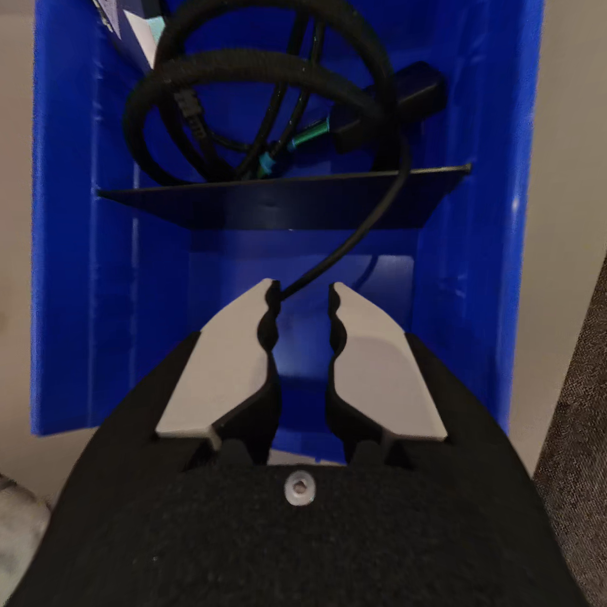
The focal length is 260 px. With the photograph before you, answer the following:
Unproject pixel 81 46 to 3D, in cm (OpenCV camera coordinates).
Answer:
(-12.1, -14.1, 14.5)

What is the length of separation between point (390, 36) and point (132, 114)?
0.593 feet

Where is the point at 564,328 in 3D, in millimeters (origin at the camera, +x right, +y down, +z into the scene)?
(162, 16, 162)

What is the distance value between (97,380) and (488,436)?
19.1 cm

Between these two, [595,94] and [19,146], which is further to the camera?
[19,146]

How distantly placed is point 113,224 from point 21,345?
0.247 meters

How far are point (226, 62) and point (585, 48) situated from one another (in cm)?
21.9

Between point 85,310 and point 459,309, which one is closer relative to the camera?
point 459,309

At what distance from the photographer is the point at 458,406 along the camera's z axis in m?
0.069

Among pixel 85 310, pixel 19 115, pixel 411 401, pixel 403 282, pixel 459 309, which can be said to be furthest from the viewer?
pixel 19 115

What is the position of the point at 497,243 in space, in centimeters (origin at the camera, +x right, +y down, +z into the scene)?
(6.4, -2.0, 8.7)

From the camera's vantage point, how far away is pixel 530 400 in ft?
0.548

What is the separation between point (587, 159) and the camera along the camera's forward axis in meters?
0.157

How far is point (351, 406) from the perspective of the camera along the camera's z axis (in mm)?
68

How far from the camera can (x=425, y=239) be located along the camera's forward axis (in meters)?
0.168

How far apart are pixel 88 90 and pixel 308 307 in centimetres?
18.2

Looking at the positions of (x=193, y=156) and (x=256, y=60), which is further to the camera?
(x=193, y=156)

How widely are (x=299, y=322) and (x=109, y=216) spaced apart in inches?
5.51

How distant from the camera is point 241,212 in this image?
0.559ft

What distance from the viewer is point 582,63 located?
0.515 ft

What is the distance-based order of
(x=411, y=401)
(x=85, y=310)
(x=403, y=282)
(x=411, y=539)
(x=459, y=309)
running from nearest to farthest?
1. (x=411, y=539)
2. (x=411, y=401)
3. (x=459, y=309)
4. (x=85, y=310)
5. (x=403, y=282)

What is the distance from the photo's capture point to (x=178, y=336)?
218mm

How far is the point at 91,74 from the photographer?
15.0 cm
